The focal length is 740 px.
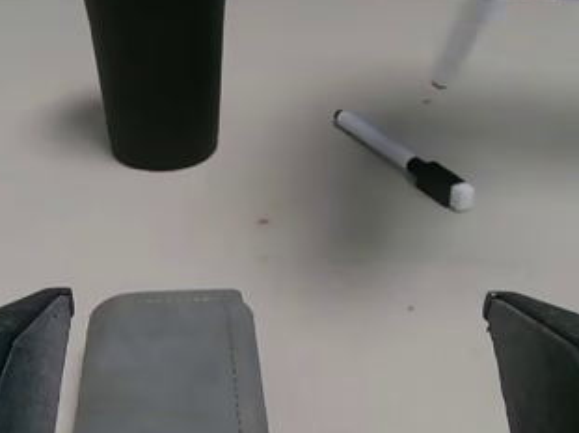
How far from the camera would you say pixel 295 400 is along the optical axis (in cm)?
24.8

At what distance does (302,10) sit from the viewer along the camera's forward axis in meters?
0.62

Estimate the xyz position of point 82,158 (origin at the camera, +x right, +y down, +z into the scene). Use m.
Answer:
(-0.113, -0.031, 0.389)

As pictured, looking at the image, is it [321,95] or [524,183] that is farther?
[321,95]

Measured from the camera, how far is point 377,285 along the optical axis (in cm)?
30.5

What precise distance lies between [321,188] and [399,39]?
0.23 metres

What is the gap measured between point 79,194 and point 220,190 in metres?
0.07

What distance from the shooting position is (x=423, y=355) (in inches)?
10.60

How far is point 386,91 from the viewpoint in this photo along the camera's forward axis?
475 millimetres

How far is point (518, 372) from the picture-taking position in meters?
0.11

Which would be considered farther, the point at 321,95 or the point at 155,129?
the point at 321,95

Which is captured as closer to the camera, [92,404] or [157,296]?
[92,404]

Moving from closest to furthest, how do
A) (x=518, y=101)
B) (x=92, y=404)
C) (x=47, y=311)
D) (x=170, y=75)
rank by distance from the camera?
1. (x=47, y=311)
2. (x=92, y=404)
3. (x=170, y=75)
4. (x=518, y=101)

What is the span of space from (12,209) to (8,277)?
5.8 centimetres

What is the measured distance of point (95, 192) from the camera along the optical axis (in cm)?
36.1

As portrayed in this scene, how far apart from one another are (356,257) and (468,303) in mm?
51

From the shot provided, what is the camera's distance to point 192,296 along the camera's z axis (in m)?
0.25

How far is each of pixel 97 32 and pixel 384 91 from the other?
0.655 feet

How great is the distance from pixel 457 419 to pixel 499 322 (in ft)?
0.45

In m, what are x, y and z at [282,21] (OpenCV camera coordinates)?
(-0.007, -0.157, 0.592)

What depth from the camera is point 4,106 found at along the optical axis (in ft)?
1.46

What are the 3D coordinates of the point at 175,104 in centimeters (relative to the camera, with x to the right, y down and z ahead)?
(-5.7, -5.5, 36.1)

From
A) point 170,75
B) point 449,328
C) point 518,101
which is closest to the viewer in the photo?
point 449,328
